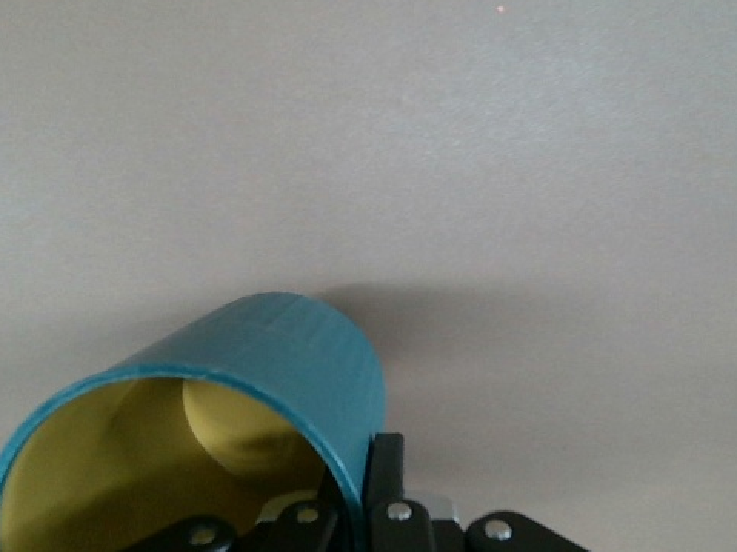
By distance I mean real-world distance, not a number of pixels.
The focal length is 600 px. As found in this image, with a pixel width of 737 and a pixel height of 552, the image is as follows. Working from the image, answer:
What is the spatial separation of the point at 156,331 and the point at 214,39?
4.62 inches

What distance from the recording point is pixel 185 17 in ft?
0.756

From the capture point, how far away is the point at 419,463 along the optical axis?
0.242 metres

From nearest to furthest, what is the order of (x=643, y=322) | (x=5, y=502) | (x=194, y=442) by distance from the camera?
(x=5, y=502)
(x=194, y=442)
(x=643, y=322)

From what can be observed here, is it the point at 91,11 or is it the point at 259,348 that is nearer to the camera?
the point at 259,348

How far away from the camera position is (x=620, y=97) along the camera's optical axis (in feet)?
0.726

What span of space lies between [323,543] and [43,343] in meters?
0.184

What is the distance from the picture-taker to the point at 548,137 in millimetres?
225

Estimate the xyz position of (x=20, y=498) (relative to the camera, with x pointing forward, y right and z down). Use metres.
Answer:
(0.136, -0.075, 0.048)

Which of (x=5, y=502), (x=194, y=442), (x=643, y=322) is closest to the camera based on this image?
(x=5, y=502)

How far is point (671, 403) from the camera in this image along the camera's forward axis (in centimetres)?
23.2

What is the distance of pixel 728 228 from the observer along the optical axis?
0.733 feet

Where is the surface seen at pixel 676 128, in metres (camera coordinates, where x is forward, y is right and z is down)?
(0.221, 0.120, -0.057)

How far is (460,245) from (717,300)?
0.342 feet

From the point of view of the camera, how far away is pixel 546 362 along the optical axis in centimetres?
23.4

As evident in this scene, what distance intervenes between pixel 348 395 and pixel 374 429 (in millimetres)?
18

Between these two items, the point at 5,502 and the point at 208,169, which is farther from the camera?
the point at 208,169

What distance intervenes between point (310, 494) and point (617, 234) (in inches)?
5.87

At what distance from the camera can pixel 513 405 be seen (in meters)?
0.237

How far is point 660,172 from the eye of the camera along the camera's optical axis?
0.223 m

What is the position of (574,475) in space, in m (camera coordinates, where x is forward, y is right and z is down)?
(0.238, 0.083, 0.081)

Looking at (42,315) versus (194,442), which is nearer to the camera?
(194,442)

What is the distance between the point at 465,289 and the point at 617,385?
72mm
